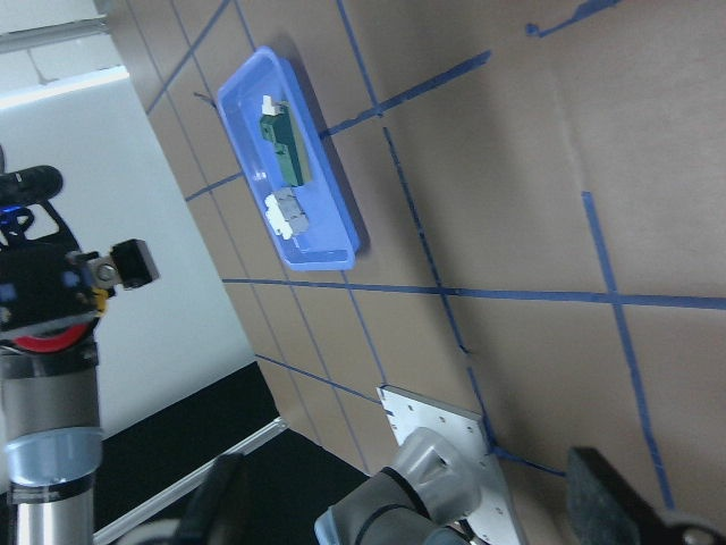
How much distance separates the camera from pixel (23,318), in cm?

~30.9 centimeters

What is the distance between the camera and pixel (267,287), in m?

~1.199 meters

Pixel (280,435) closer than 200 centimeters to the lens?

Yes

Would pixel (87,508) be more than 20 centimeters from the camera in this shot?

Yes

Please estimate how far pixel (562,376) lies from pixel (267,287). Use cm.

~76.5 centimeters

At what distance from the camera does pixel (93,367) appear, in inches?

~17.1 inches

